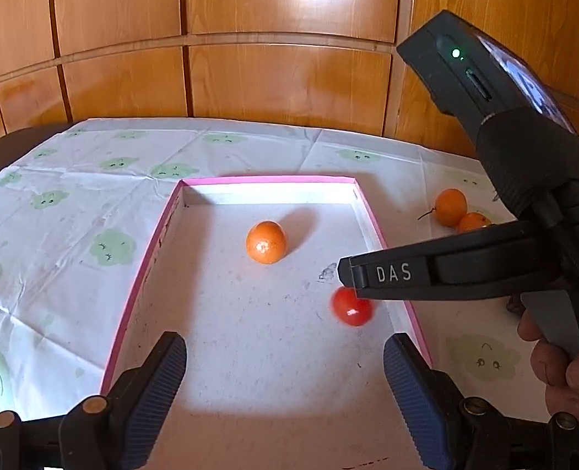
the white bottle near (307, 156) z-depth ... white bottle not found
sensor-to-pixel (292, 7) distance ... 46.1 centimeters
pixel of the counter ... (28, 214)
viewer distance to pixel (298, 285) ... 26.2 centimeters
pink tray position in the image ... (137, 296)
